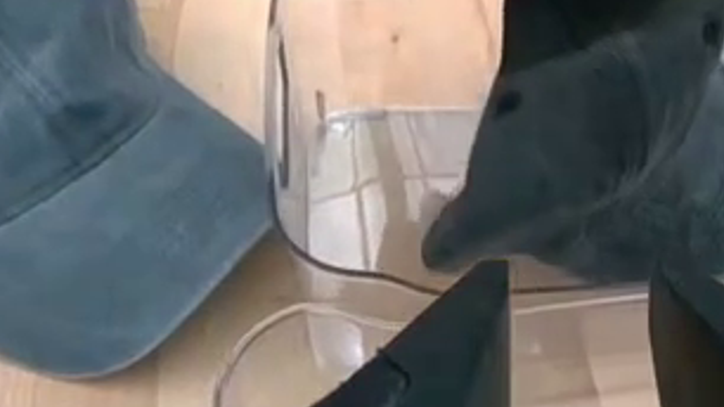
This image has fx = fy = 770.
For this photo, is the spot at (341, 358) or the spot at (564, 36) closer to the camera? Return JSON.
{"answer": "spot at (564, 36)"}
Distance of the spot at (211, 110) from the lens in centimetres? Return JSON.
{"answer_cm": 38.6}
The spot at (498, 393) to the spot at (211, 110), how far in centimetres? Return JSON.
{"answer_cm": 32.0}
